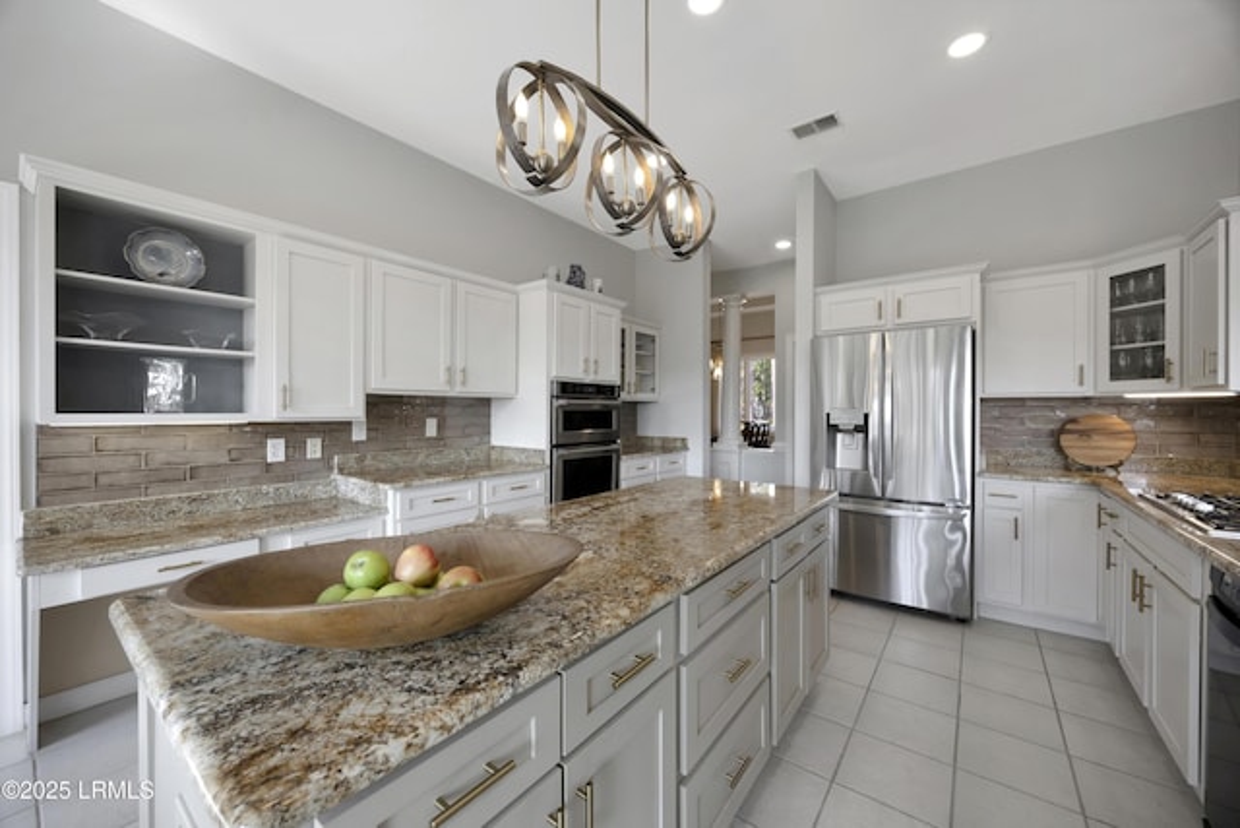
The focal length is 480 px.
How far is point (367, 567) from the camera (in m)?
0.867
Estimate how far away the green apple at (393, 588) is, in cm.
80.2
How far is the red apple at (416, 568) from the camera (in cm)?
90.3
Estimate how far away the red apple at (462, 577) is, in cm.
86.6
